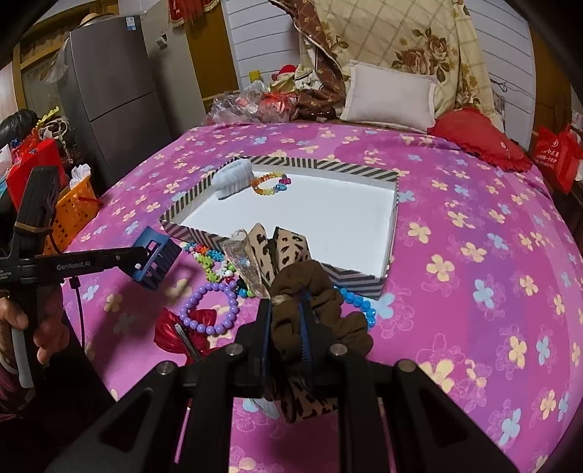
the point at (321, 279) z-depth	12.8 centimeters
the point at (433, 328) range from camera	17.3 centimeters
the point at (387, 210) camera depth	30.2 centimeters
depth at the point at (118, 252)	17.9 centimeters
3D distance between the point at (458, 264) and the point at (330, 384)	25.9 centimeters
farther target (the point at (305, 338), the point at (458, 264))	the point at (458, 264)
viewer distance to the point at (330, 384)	6.4 centimeters
